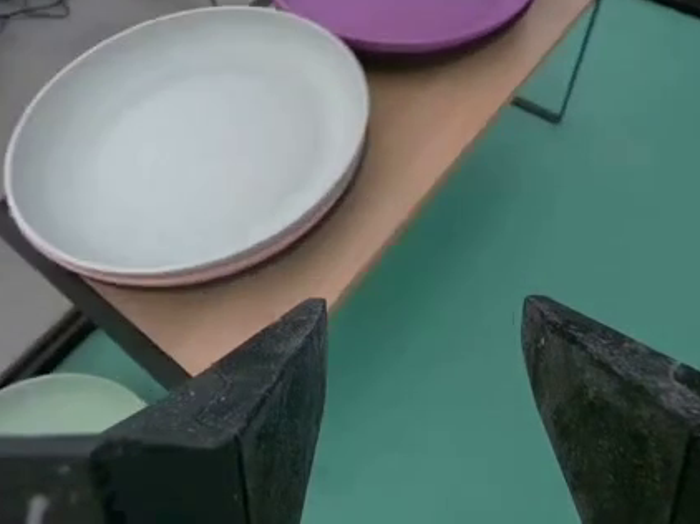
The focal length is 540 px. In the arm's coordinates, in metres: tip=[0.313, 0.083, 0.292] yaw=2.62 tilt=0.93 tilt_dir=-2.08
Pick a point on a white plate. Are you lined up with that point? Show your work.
White plate: at (193, 135)
Where the gripper would land if it went straight down: (415, 502)
Gap right in the picture: about -0.128 m
Gap up in the picture: about 0.178 m
Picture right, in the arm's axes = (cos(yaw), sin(yaw)) = (cos(2.62), sin(2.62)) = (-0.867, 0.498)
Picture up, in the arm's axes = (-sin(yaw), cos(yaw)) = (-0.498, -0.867)
Move = gap right * picture right + gap up * picture up = -0.128 * (-0.867, 0.498) + 0.178 * (-0.498, -0.867) = (0.022, -0.218) m
Goal = tip + move = (0.313, 0.083) + (0.022, -0.218) = (0.335, -0.135) m
Distance to move = sqrt(0.022^2 + (-0.218)^2) = 0.219 m
Lined up (within 0.02 m)? 0.219 >= 0.02, so no
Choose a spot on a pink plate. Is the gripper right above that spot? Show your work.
Pink plate: at (209, 267)
Where the gripper would land if it went straight down: (415, 502)
Gap right in the picture: about -0.094 m
Gap up in the picture: about 0.077 m
Picture right, in the arm's axes = (cos(yaw), sin(yaw)) = (cos(2.62), sin(2.62)) = (-0.867, 0.498)
Picture up, in the arm's axes = (-sin(yaw), cos(yaw)) = (-0.498, -0.867)
Move = gap right * picture right + gap up * picture up = -0.094 * (-0.867, 0.498) + 0.077 * (-0.498, -0.867) = (0.043, -0.114) m
Goal = tip + move = (0.313, 0.083) + (0.043, -0.114) = (0.356, -0.031) m
Distance to move = sqrt(0.043^2 + (-0.114)^2) = 0.122 m
Lined up (within 0.02 m)? 0.122 >= 0.02, so no
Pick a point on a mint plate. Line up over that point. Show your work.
Mint plate: at (42, 408)
Where the gripper would land if it went straight down: (415, 502)
Gap right in the picture: about -0.268 m
Gap up in the picture: about 0.061 m
Picture right, in the arm's axes = (cos(yaw), sin(yaw)) = (cos(2.62), sin(2.62)) = (-0.867, 0.498)
Picture up, in the arm's axes = (-sin(yaw), cos(yaw)) = (-0.498, -0.867)
Move = gap right * picture right + gap up * picture up = -0.268 * (-0.867, 0.498) + 0.061 * (-0.498, -0.867) = (0.202, -0.186) m
Goal = tip + move = (0.313, 0.083) + (0.202, -0.186) = (0.515, -0.103) m
Distance to move = sqrt(0.202^2 + (-0.186)^2) = 0.275 m
Already lined up (within 0.02 m)? 0.275 >= 0.02, so no
